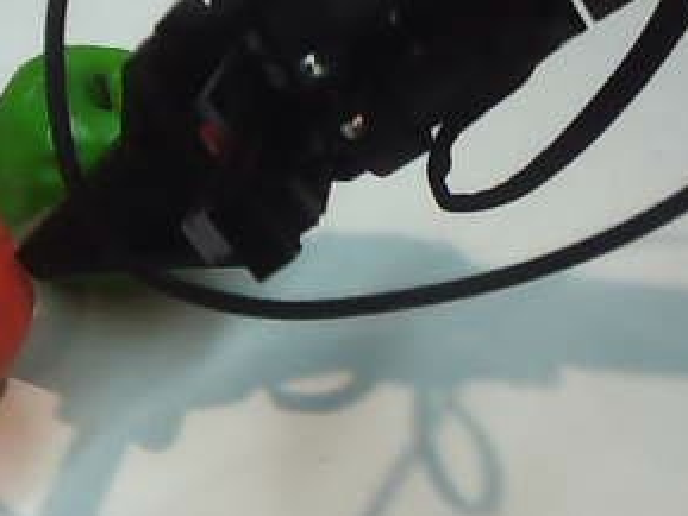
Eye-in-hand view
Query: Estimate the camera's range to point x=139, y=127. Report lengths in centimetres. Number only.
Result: 26.1
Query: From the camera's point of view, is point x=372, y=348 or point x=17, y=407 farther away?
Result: point x=372, y=348
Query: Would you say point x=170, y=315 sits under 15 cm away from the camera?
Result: no
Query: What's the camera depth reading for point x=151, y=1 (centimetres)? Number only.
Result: 52.4
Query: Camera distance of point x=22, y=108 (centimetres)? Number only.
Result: 33.8
